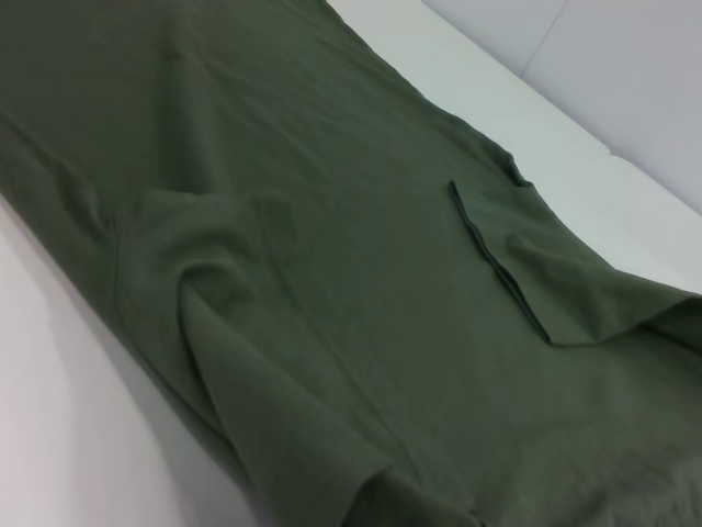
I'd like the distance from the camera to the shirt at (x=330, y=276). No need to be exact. 37 centimetres
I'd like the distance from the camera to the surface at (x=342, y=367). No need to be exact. 31 centimetres
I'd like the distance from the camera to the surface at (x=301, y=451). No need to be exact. 24 centimetres
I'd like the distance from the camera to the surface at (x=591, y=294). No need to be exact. 45 centimetres
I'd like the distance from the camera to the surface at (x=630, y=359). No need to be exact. 45 centimetres
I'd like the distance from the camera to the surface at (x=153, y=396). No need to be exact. 26 centimetres
